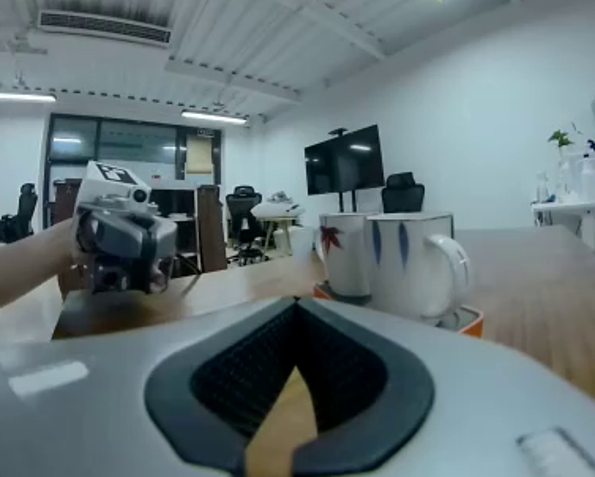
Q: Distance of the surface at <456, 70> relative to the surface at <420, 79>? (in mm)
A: Straight line: 470 mm.
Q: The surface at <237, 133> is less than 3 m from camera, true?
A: No
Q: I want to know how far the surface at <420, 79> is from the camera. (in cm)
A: The depth is 234.4 cm.
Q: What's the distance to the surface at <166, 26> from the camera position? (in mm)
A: It's about 1949 mm away.
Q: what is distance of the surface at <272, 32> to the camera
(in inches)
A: It's 89.8 in away.
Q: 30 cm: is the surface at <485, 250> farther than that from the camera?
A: Yes
